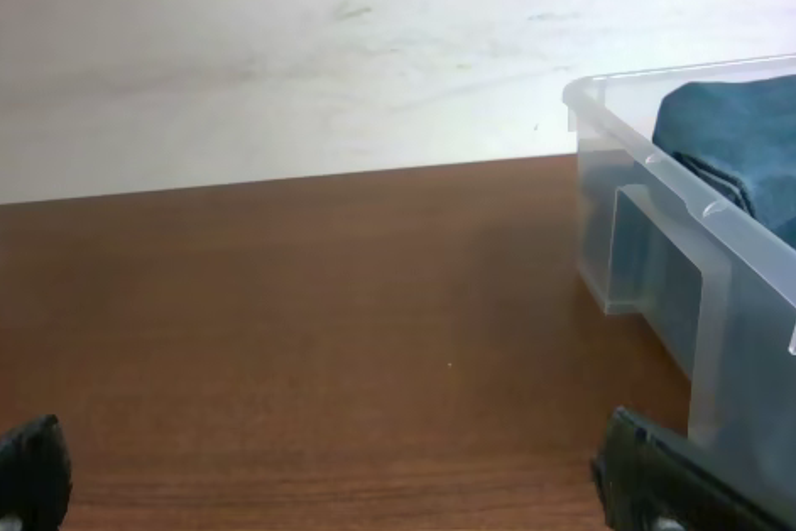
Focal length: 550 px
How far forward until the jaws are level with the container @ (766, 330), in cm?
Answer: 10.5 cm
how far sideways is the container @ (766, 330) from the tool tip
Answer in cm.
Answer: right: 16.7 cm
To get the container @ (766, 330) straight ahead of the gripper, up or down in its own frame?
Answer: down
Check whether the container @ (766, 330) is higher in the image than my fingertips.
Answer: yes
